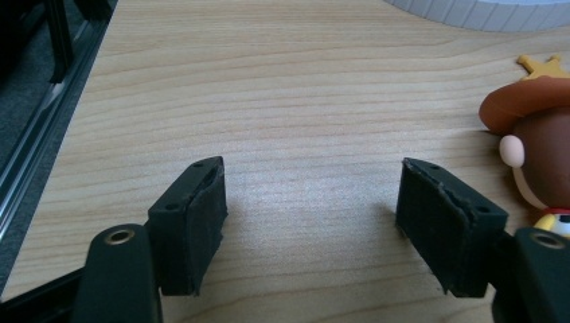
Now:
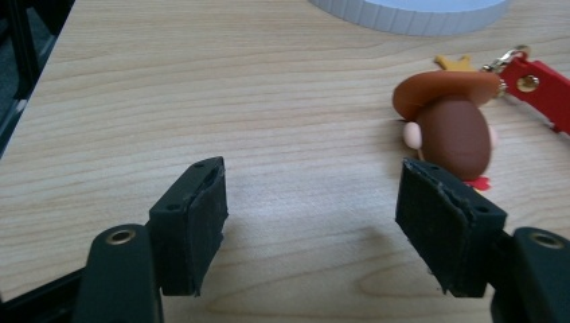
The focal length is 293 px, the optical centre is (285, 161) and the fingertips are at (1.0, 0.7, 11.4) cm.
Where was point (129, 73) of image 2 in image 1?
[181, 68]
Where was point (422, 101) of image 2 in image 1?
[524, 112]
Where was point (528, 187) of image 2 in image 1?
out of view
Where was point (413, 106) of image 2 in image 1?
[509, 117]
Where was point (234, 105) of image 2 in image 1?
[294, 108]
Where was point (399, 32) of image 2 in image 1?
[474, 28]
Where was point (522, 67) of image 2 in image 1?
out of view
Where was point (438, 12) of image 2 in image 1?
[524, 5]
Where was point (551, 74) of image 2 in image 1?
out of view
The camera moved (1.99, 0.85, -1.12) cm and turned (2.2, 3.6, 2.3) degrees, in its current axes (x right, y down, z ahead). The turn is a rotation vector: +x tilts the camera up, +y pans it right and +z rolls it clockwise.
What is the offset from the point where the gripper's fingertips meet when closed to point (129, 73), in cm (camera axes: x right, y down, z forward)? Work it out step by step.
In image 1: (181, 68)
Lens distortion: small
Corrected for the turn = (181, 68) rotated by (-2.2, -3.6, -2.3) degrees = (158, 83)
Disparity in x = 158 − 129 = 29 px
Pixels from centre = 158 − 285 = -127 px
Depth = (focal length × move right − pixels from centre × move ahead) / disparity = (293 × 1.99 − (-127) × (-1.12)) / 29 = (583.07 − 142.24) / 29 = 440.83 / 29 = 15.2 cm
Right of the camera = (x − centre x) × depth / focal length = (129 − 285) × 15.2 / 293 = -8.1 cm
Down from the camera = (y − centre y) × depth / focal length = (73 − 161) × 15.2 / 293 = -4.6 cm
Offset = (right, down, depth) − fingertips = (-8.1, -4.6, 15.2) − (1.0, 0.7, 11.4) = (-9.1, -5.3, 3.8) cm
Between the fingers? no
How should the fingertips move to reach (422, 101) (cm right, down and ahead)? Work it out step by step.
In image 1: (524, 112)
Lens distortion: small
Corrected for the turn = (524, 112) rotated by (-2.2, -3.6, -2.3) degrees = (492, 117)
Disparity in x = 492 − 422 = 70 px
Pixels from centre = 492 − 285 = 207 px
Depth = (focal length × move right − pixels from centre × move ahead) / disparity = (293 × 1.99 − 207 × (-1.12)) / 70 = (583.07 − (-231.84)) / 70 = 814.91 / 70 = 11.6 cm
Right of the camera = (x − centre x) × depth / focal length = (422 − 285) × 11.6 / 293 = 5.4 cm
Down from the camera = (y − centre y) × depth / focal length = (101 − 161) × 11.6 / 293 = -2.4 cm
Offset = (right, down, depth) − fingertips = (5.4, -2.4, 11.6) − (1.0, 0.7, 11.4) = (4.4, -3.1, 0.2) cm
Between the fingers? no
